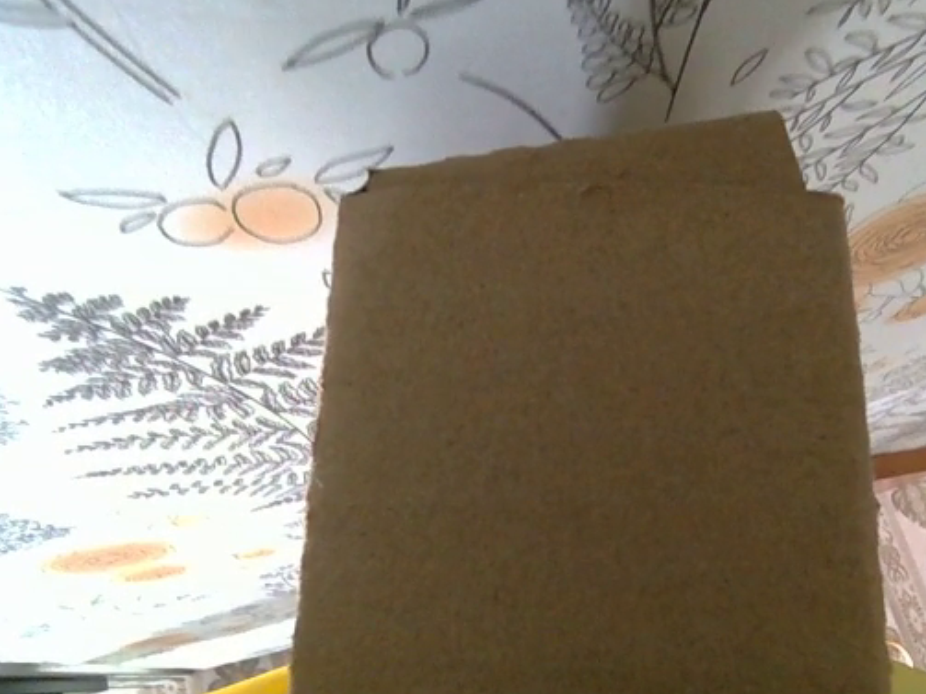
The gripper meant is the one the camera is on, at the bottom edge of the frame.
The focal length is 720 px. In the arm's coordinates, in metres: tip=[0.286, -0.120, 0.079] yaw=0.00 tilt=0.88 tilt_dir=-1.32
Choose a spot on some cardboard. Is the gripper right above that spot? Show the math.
Cardboard: pixel (591, 615)
Where the gripper would land: (446, 244)
Error right in the picture ≈ 0.004 m
Error up in the picture ≈ 0.035 m, ignoring height (the point only appears below the landing spot because of the viewpoint)
Picture right, in the arm's axes = (cos(yaw), sin(yaw)) = (cos(0.00), sin(0.00)) = (1.000, 0.000)
Picture up, in the arm's axes = (-sin(yaw), cos(yaw)) = (0.000, 1.000)
Move = error right * picture right + error up * picture up = 0.004 * (1.000, 0.000) + 0.035 * (0.000, 1.000) = (0.004, 0.035) m
Goal = tip + move = (0.286, -0.120) + (0.004, 0.035) = (0.290, -0.085) m
Distance to move = sqrt(0.004^2 + 0.035^2) = 0.035 m
Lined up (within 0.02 m)? 0.035 >= 0.02, so no
